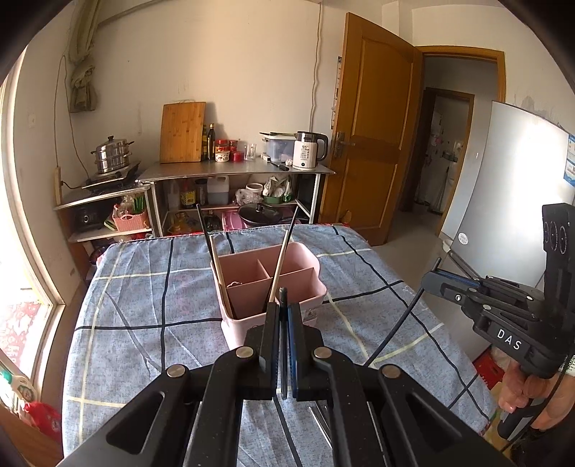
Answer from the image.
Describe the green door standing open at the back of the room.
The open door is brown, not green.
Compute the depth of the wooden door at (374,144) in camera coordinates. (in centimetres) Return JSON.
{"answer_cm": 141.0}
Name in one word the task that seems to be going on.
Sorting
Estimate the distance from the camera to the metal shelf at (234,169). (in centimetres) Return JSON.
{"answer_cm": 122.4}
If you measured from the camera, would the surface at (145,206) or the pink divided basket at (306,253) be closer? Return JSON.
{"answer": "pink divided basket at (306,253)"}
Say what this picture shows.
A black gripper reaches over a table with a checked cloth and a pink divided container holding long sticks, with a hand holding another black device at the right and a kitchen counter and open brown door behind.
